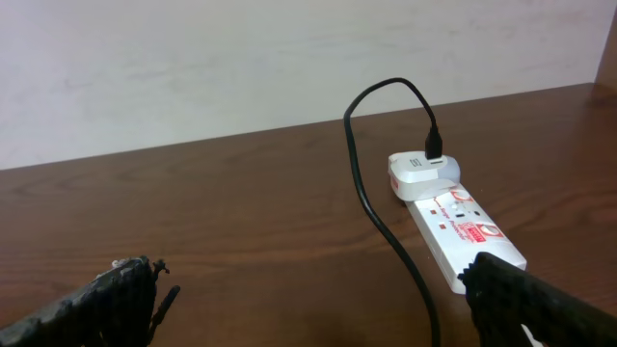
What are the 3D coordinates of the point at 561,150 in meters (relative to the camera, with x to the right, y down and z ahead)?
(0.350, -0.029, 0.423)

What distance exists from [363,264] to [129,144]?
21.39 inches

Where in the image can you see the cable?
(367, 204)

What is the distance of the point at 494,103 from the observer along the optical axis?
1.912 ft

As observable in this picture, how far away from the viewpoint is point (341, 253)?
329 mm

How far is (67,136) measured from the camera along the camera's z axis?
0.615 meters

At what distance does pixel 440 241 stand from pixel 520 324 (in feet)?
0.756

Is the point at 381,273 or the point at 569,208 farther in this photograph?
the point at 569,208

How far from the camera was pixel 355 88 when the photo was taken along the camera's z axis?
0.593 meters

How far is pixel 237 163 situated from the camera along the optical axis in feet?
1.770

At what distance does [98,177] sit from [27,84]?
207mm

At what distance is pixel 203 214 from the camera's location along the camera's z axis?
427 millimetres

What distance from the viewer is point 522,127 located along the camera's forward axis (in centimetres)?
49.0

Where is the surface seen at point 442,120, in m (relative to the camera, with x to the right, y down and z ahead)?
(0.246, -0.093, 0.557)

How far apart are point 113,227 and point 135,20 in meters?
0.341

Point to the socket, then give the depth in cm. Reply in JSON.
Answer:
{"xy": [468, 231], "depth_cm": 29.1}

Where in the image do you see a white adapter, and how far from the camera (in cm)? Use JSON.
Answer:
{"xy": [419, 173], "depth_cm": 33.2}

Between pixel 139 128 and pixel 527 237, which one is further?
pixel 139 128

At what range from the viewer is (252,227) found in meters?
0.388

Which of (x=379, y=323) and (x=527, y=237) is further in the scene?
(x=527, y=237)
